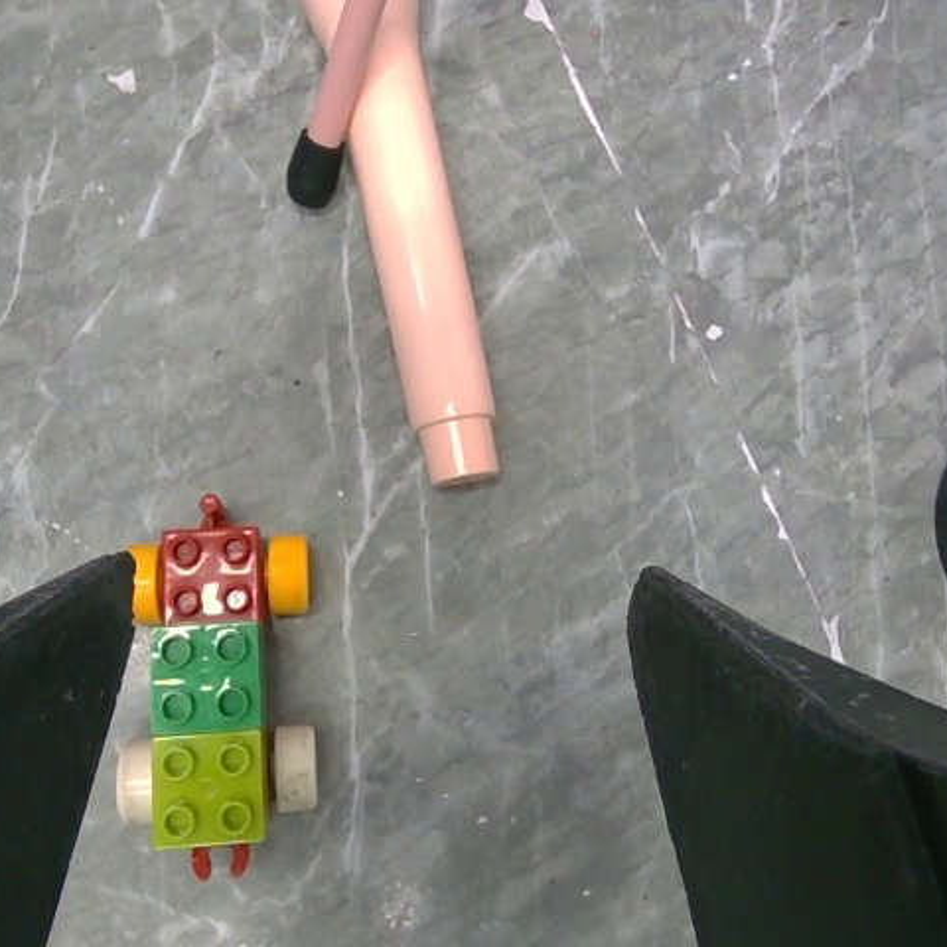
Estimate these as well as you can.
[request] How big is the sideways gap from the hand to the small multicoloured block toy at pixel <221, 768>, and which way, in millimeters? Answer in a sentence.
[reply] The horizontal offset in the image from the tool tip to the small multicoloured block toy at pixel <221, 768> is 49 mm to the left.
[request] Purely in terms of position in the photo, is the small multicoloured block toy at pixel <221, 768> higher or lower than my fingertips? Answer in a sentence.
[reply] The small multicoloured block toy at pixel <221, 768> is lower in the photo.
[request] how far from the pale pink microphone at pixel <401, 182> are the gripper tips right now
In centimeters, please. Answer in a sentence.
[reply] Measured at the fingertips, my distance to the pale pink microphone at pixel <401, 182> is 20.3 cm.
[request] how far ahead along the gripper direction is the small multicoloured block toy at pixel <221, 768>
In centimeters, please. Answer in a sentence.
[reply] Along the gripper's pointing direction, the small multicoloured block toy at pixel <221, 768> lies ahead of the fingertips by 0.9 cm.
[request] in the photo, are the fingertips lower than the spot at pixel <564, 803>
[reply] No.
